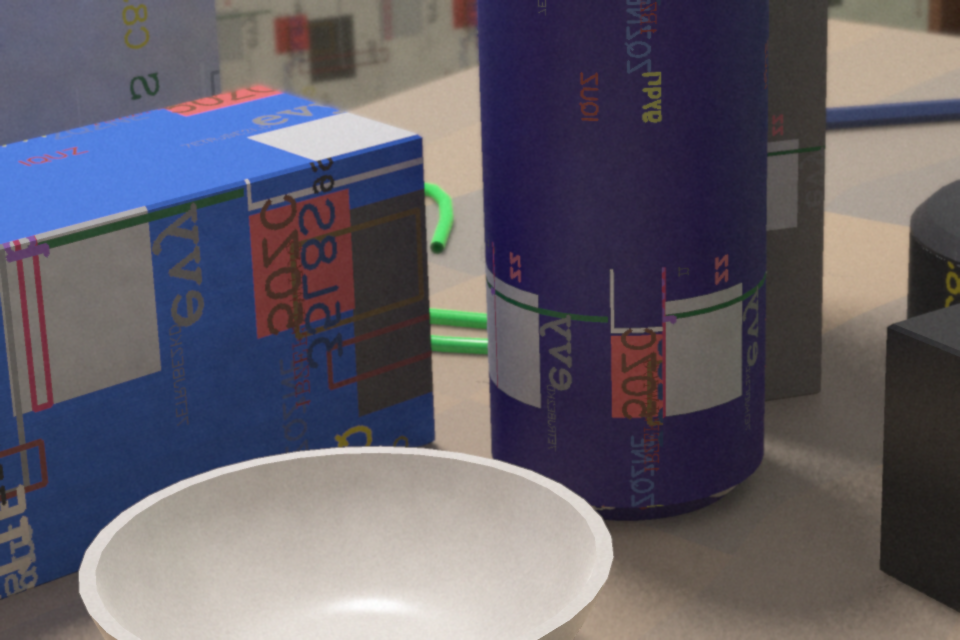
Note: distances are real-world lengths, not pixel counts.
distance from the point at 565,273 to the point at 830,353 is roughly 0.132 metres
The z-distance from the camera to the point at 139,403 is 0.501 metres.
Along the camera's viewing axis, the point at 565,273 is 0.494 metres out.
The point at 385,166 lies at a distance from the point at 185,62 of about 0.104 metres.
